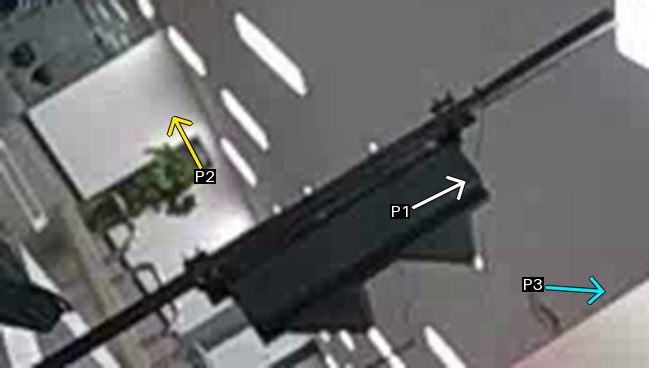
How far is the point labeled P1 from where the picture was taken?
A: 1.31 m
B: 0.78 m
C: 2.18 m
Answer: C
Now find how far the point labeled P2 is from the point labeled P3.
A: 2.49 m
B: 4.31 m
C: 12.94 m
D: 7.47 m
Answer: B
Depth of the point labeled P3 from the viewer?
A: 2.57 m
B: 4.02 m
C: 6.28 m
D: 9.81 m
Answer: B
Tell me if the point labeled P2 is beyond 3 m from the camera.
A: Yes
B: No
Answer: A
